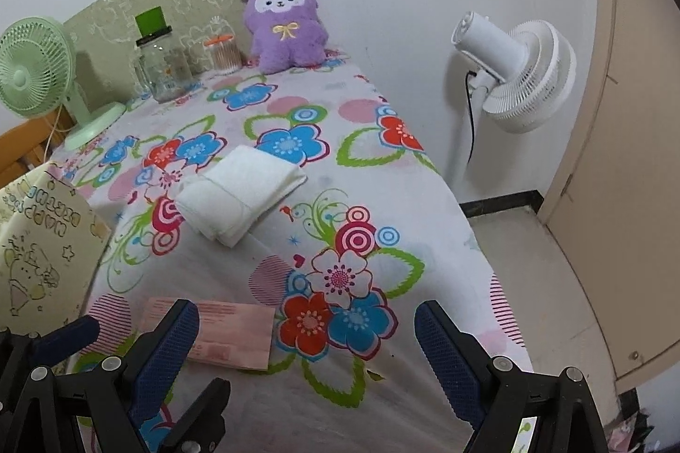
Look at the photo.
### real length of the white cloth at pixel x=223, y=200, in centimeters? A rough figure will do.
9 cm

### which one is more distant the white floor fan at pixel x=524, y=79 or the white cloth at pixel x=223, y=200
the white floor fan

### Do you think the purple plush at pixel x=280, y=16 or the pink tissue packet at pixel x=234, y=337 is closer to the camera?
the pink tissue packet

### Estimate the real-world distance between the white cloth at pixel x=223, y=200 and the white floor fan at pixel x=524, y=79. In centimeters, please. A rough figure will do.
58 cm

